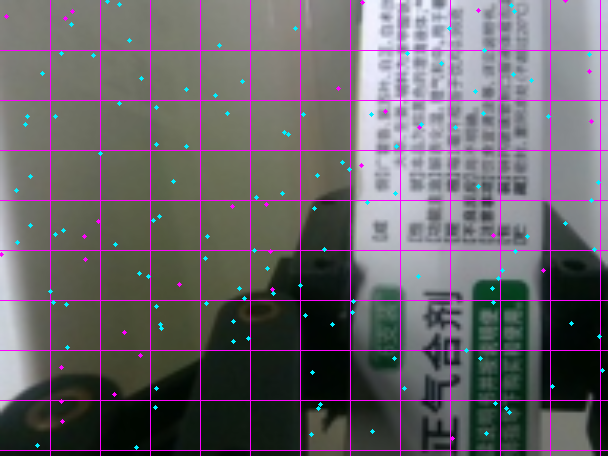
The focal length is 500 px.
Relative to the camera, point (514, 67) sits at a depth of 0.077 meters.
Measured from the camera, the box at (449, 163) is 0.078 meters away.
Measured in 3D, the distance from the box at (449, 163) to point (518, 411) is 0.040 meters.
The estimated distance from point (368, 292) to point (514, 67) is 0.043 meters.
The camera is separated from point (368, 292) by 0.080 meters.
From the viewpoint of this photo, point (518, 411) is 0.074 meters away.
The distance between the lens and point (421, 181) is 0.079 meters.
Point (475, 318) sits 0.076 meters from the camera.
